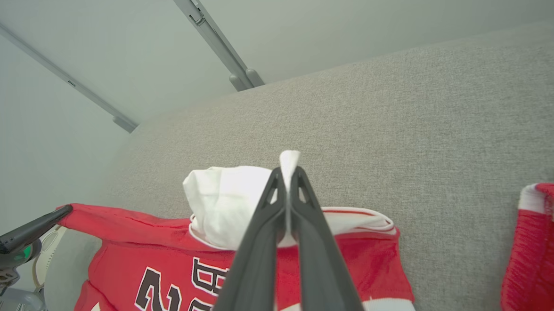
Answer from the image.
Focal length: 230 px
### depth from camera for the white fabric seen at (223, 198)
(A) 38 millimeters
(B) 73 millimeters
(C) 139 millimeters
(C)

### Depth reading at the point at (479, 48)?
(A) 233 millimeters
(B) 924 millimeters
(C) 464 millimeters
(A)

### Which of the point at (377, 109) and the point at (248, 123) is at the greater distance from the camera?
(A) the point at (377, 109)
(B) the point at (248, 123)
(B)

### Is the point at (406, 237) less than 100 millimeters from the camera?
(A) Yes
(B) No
(B)

